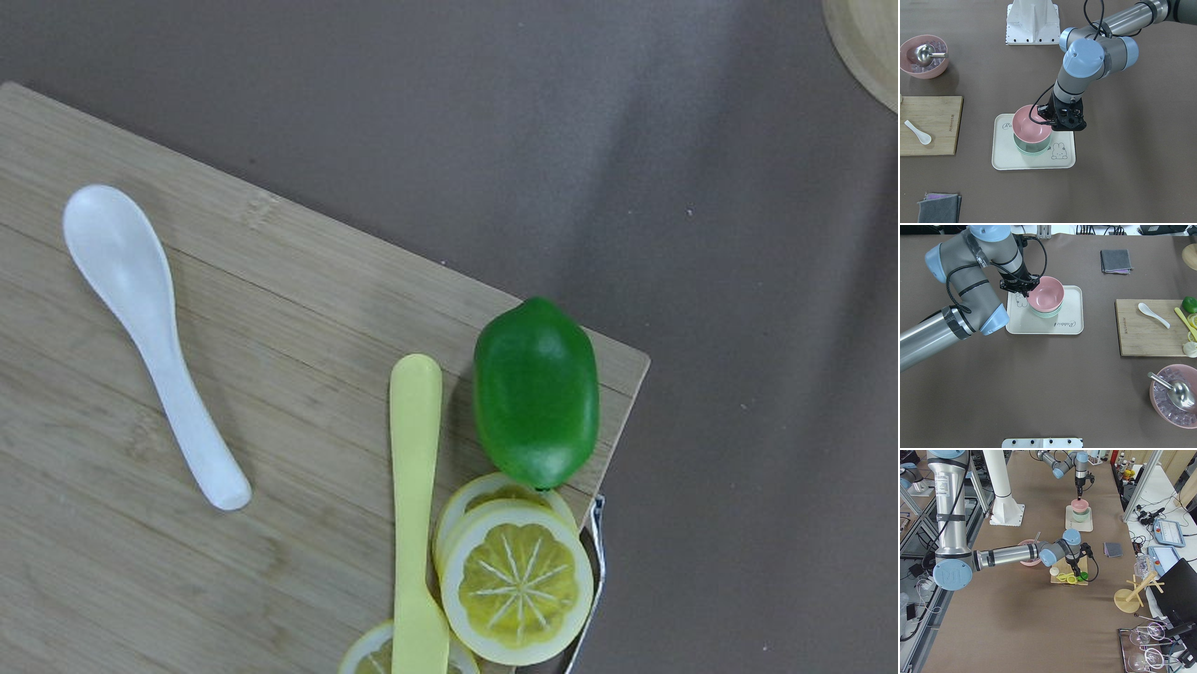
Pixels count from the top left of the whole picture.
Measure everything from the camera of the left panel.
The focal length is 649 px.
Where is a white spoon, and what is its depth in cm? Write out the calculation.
Pixel: (146, 353)
Edges: (83, 189), (250, 492)
Apparent size = √((250 - 83)² + (492 - 189)²) = 346 px
Real size ≈ 14.7 cm
Distance from the camera = focal length · real size / apparent size = 649 · 14.7 / 346 = 27.6 cm
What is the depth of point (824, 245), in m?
0.30
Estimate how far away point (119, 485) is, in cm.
27.7
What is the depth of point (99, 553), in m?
0.27
